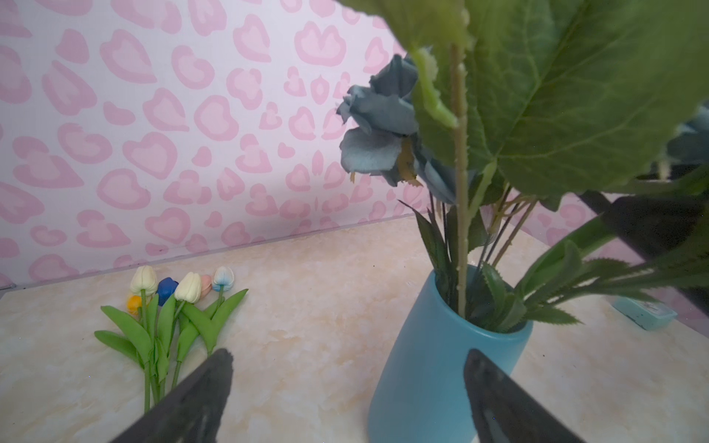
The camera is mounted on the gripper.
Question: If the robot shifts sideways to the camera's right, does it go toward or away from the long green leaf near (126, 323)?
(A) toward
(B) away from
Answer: (B)

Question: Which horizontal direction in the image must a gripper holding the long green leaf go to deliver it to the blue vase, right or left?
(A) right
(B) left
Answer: (A)

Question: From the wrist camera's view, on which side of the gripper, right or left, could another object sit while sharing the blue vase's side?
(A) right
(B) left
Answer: (A)

